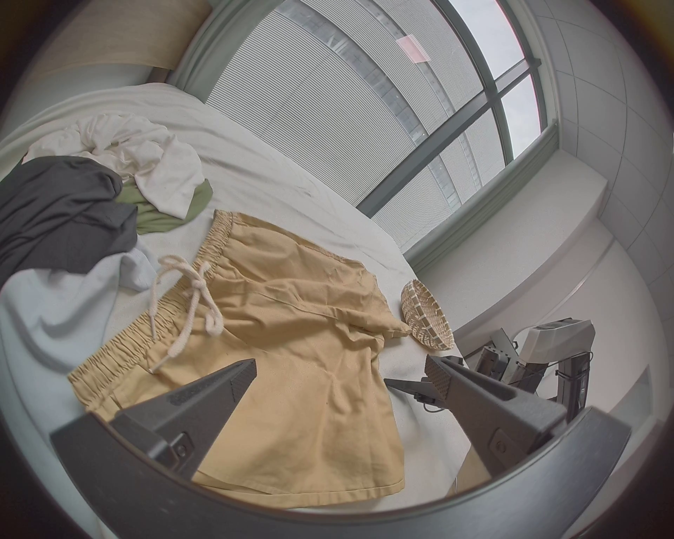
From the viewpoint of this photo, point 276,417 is 14 centimeters away.
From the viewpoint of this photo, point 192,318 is 14 centimeters away.
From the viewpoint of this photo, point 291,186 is 59 centimeters away.
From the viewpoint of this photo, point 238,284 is 20 centimeters away.
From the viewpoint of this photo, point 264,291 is 21 centimeters away.
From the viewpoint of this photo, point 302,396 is 18 centimeters away.
